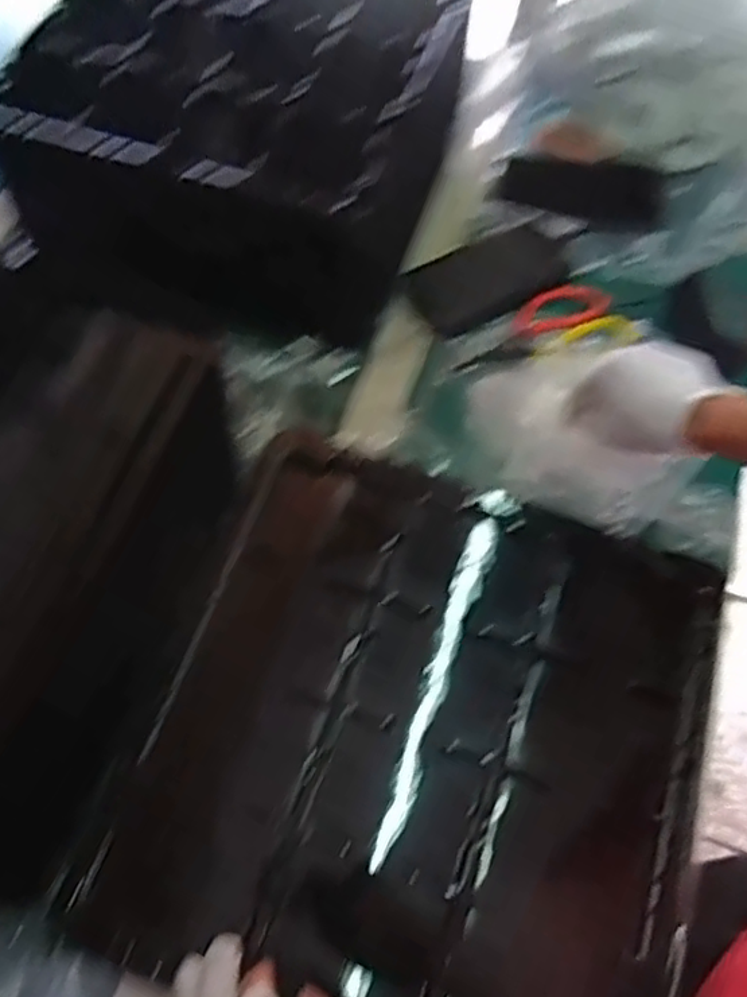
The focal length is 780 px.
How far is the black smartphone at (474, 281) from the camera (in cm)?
72.8
